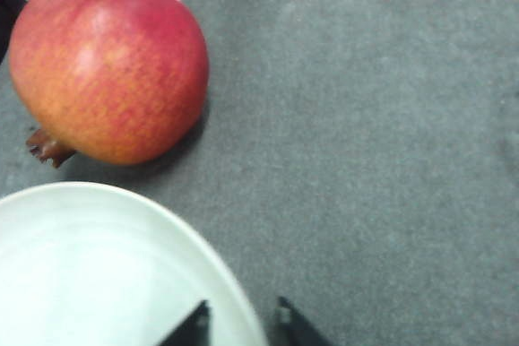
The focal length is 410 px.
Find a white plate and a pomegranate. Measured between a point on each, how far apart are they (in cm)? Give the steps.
White plate: pixel (67, 272), depth ≈ 18.3 cm
Pomegranate: pixel (109, 73), depth ≈ 14.7 cm
Offset across the image ≈ 8.3 cm
Depth offset = 18.3 - 14.7 = 3.6 cm
Distance = sqrt(offset across the image^2 + depth offset^2) = sqrt(8.3^2 + 3.6^2) = 9.0 cm
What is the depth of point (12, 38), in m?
0.16
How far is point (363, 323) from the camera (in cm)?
14.2
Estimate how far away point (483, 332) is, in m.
0.13
